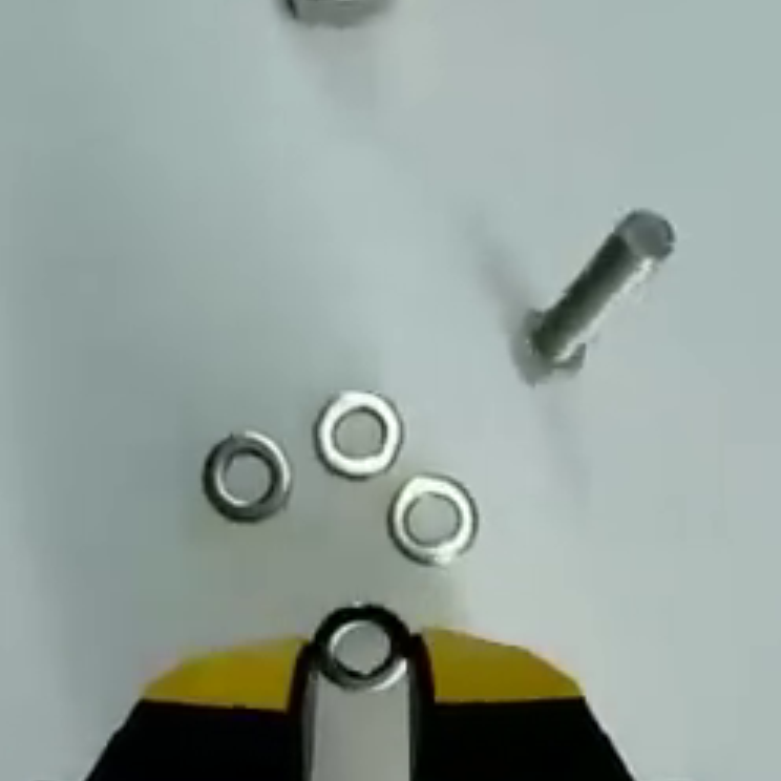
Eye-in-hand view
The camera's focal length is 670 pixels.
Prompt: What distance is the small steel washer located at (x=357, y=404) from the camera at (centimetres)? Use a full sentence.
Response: The small steel washer located at (x=357, y=404) lies at roughly 14.7 centimetres from the camera.

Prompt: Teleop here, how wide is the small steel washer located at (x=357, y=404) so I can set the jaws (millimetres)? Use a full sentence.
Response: To grasp the small steel washer located at (x=357, y=404), the gripper must open about 19 millimetres.

